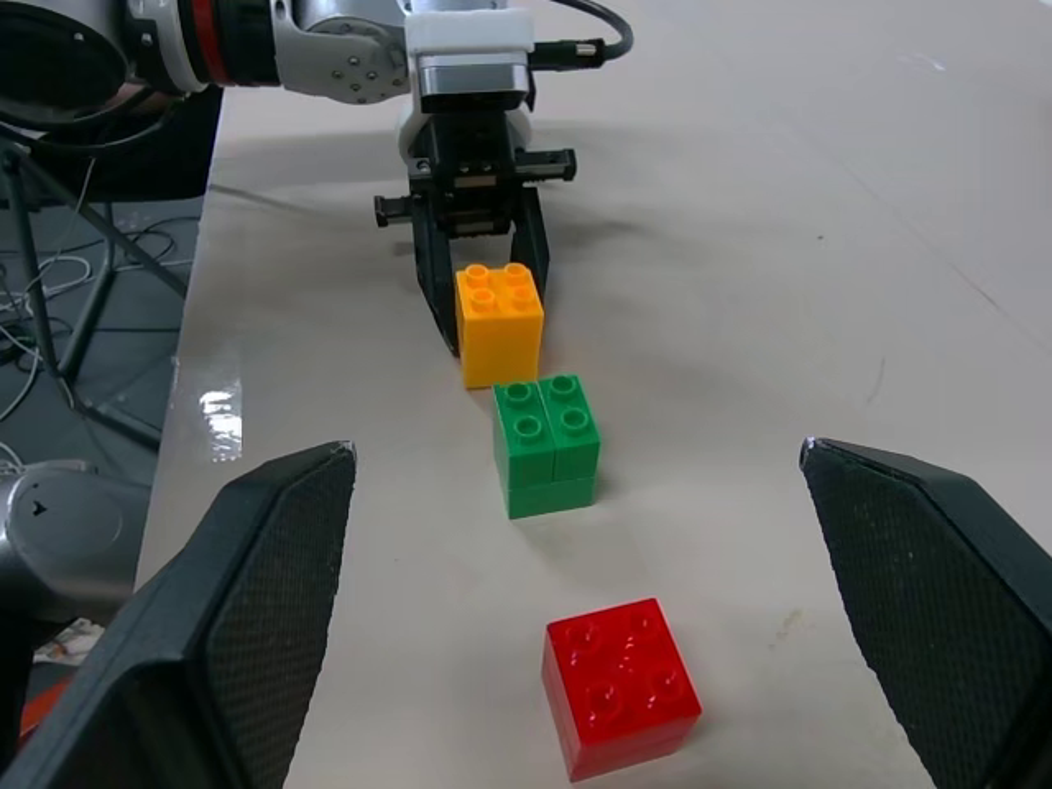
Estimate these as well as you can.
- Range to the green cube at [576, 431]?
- Around 21.3 cm.
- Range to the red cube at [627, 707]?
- Around 15.9 cm.
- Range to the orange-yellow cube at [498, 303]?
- Around 25.6 cm.
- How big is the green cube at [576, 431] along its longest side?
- Roughly 3.7 cm.
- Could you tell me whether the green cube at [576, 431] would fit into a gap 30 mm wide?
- yes
